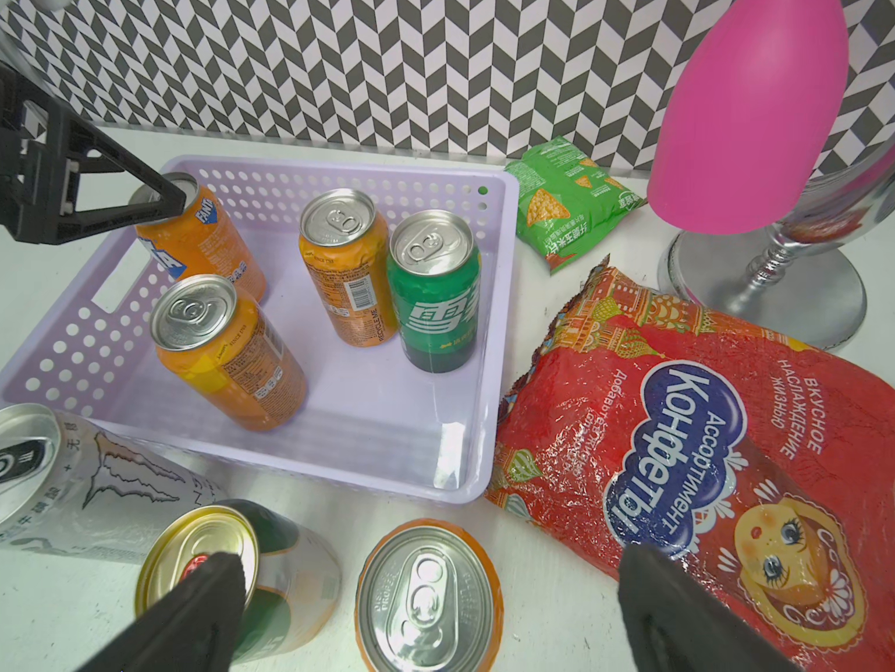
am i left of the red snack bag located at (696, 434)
Yes.

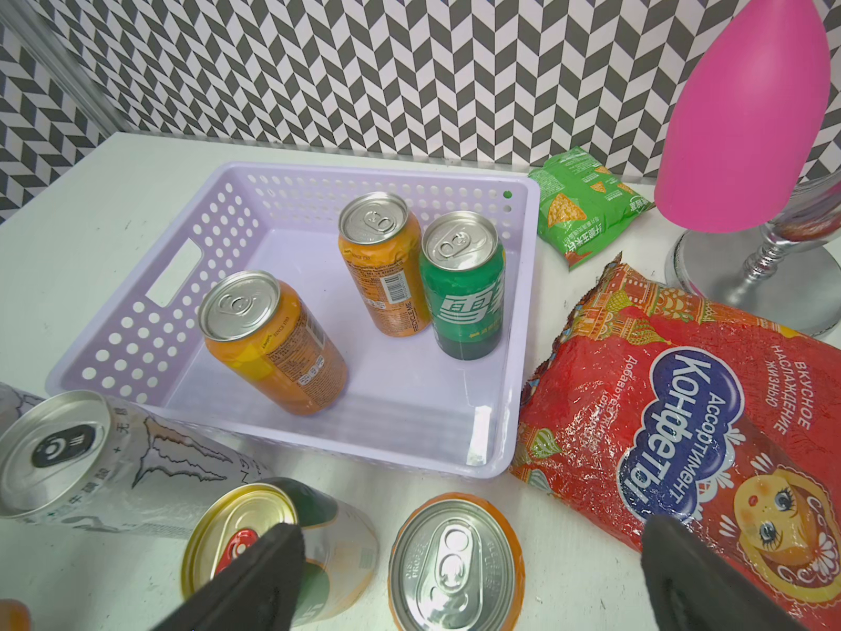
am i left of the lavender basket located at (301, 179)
No.

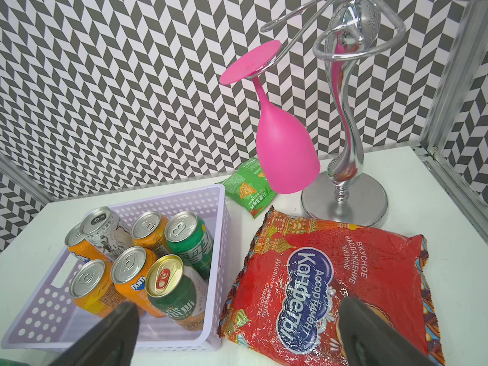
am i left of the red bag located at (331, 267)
Yes.

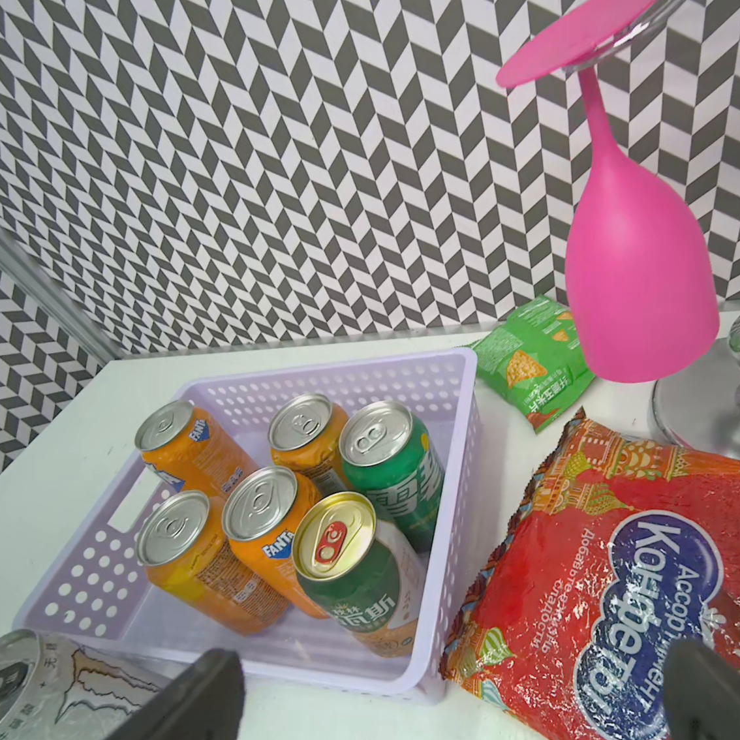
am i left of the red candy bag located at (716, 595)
Yes.

